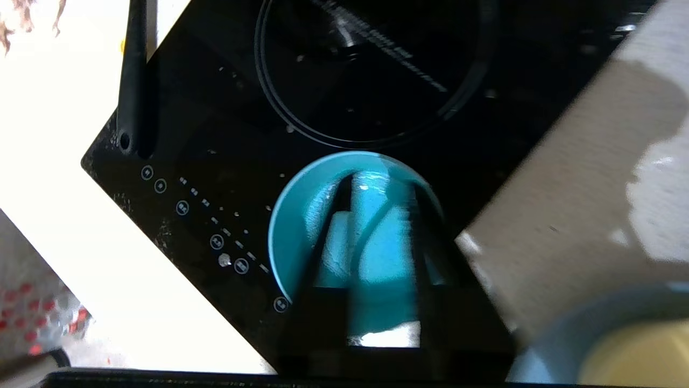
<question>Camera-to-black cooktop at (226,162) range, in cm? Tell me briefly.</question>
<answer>I'd estimate 29.7 centimetres.</answer>
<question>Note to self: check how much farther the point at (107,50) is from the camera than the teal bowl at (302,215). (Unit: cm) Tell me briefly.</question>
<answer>It's 8.3 centimetres farther away.</answer>
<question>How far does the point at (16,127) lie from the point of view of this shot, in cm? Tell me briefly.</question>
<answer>About 35.5 centimetres.</answer>
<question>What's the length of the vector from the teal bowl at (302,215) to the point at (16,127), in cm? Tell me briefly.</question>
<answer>Somewhere around 33.9 centimetres.</answer>
